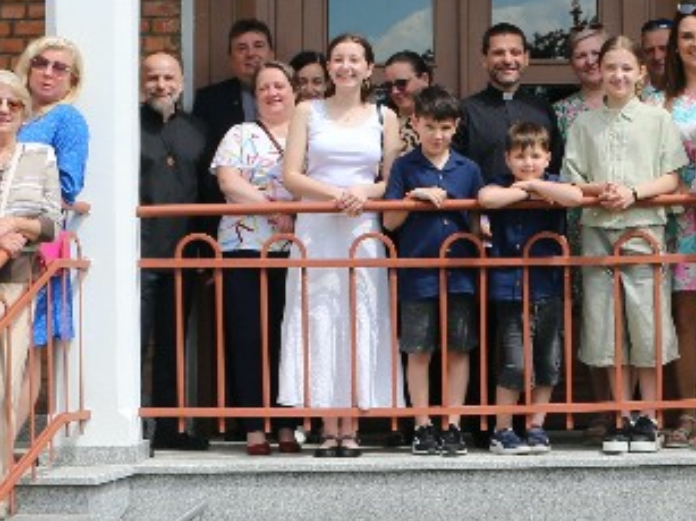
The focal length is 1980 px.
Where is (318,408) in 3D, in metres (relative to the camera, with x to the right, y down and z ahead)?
(-0.10, 0.51, 6.73)

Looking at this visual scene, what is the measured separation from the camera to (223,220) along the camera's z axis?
7.08 m

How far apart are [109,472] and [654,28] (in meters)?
2.64

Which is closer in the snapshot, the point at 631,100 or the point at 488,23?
the point at 631,100

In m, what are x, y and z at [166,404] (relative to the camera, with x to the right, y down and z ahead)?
(-0.71, 0.57, 7.87)

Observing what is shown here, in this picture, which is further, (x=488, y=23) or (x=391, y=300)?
(x=488, y=23)

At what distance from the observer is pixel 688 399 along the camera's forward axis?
6.81 m

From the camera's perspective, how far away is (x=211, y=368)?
313 inches

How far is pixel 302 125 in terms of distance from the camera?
6.93m

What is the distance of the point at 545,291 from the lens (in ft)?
23.1

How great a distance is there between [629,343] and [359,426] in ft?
3.66

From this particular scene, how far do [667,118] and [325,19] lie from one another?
253cm

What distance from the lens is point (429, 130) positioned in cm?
681

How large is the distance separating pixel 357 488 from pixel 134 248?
1.15 metres

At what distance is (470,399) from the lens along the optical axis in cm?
725

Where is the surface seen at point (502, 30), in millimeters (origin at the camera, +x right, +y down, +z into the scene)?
(578, -859, 7393)

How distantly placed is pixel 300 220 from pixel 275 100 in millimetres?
498

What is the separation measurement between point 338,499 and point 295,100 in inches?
65.9

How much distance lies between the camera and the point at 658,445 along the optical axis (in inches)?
271

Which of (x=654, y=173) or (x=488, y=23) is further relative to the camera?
(x=488, y=23)

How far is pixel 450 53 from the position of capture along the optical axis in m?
8.95
